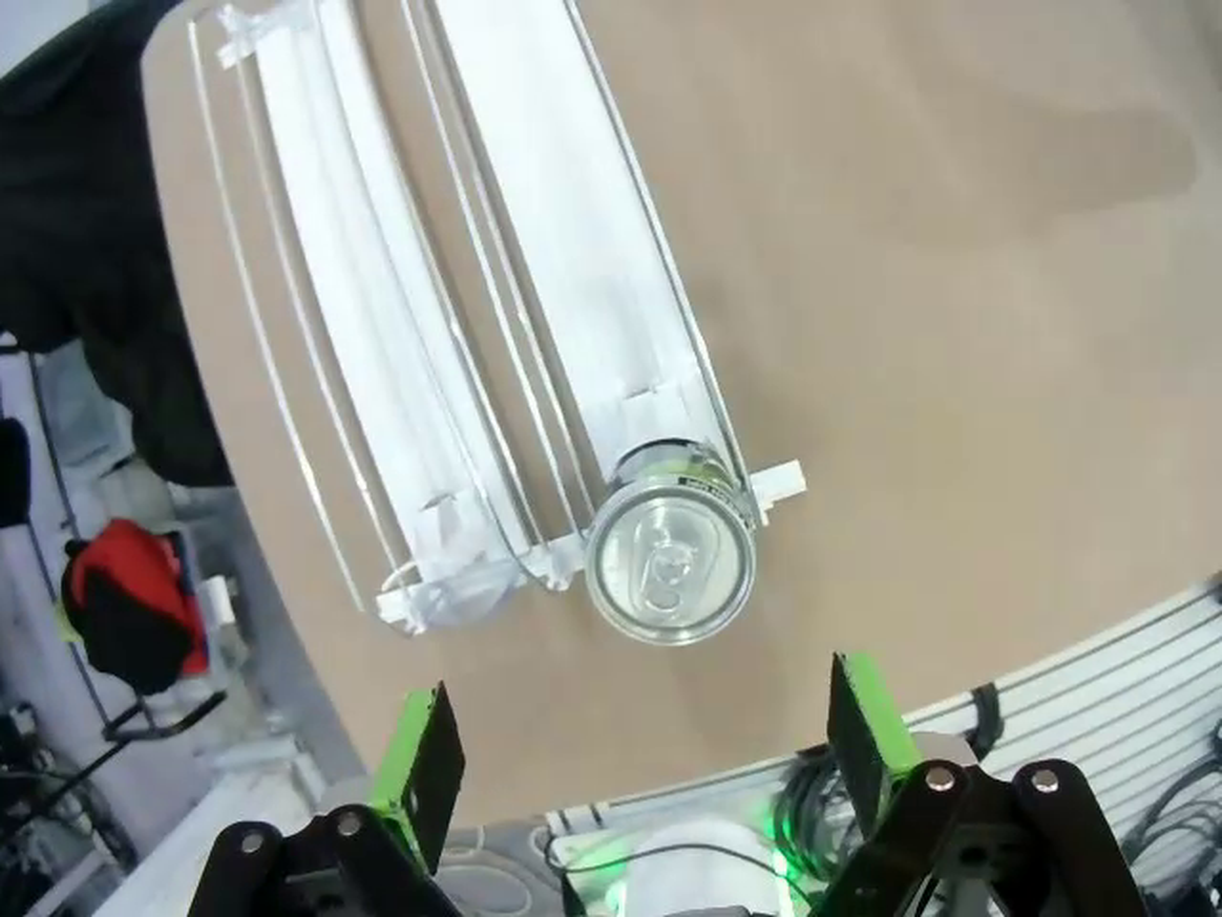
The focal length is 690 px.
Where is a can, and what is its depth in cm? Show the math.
Pixel: (673, 539)
Edge pixels: (587, 542), (753, 542)
Size in pixels = 753 - 587 = 166 px
True size ≈ 5.2 cm
Depth = focal length · true size / size in pixels = 690 · 5.2 / 166 = 21.6 cm
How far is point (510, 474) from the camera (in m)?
0.361
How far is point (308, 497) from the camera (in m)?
0.375
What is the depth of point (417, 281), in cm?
34.1
